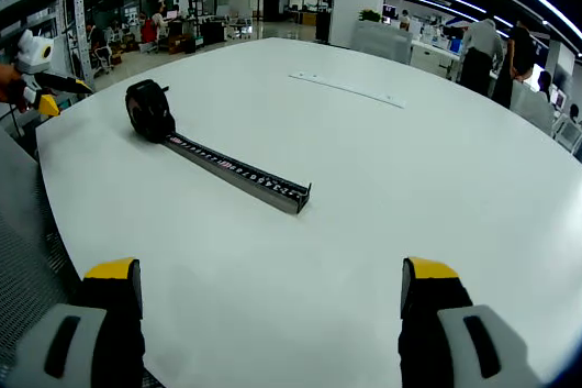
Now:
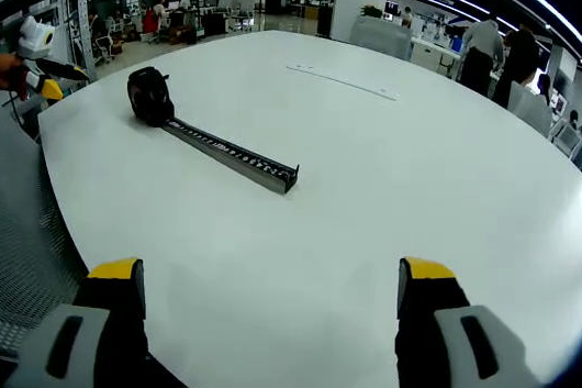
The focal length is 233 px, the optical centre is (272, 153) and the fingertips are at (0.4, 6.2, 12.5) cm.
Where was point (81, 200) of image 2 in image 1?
[79, 215]
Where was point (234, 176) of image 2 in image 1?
[242, 196]
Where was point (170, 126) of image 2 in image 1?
[171, 142]
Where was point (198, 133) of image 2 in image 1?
[201, 150]
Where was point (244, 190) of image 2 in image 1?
[252, 210]
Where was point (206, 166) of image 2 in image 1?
[212, 185]
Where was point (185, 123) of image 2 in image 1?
[186, 139]
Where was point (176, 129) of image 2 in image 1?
[177, 145]
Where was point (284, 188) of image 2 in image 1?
[296, 208]
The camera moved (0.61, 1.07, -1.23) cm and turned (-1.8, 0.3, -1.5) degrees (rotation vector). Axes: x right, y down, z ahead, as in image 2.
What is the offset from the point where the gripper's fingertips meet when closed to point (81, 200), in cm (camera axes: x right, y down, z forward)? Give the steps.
Match in image 1: (79, 215)
Lens distortion: too large to triangulate
Depth by eye ≈ 20.1 cm
Right of the camera ≈ -22.5 cm
Down from the camera ≈ 5.6 cm
Offset = (right, down, depth) - fingertips = (-22.5, 5.6, 20.1) - (0.4, 6.2, 12.5) = (-22.9, -0.6, 7.6) cm
Would the fingertips close on that exact spot? no
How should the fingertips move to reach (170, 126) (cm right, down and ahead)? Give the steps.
Match in image 1: (171, 142)
Lens distortion: small
Without the rotation = (171, 142) rotated by (1.8, -0.3, 1.5) degrees = (170, 132)
Disparity in y = 132 - 126 = 6 px, too small to triangulate
Depth by eye ≈ 31.4 cm
Right of the camera ≈ -14.8 cm
Down from the camera ≈ -3.8 cm
Offset = (right, down, depth) - fingertips = (-14.8, -3.8, 31.4) - (0.4, 6.2, 12.5) = (-15.2, -10.0, 18.9) cm
Would the fingertips close on that exact spot? no
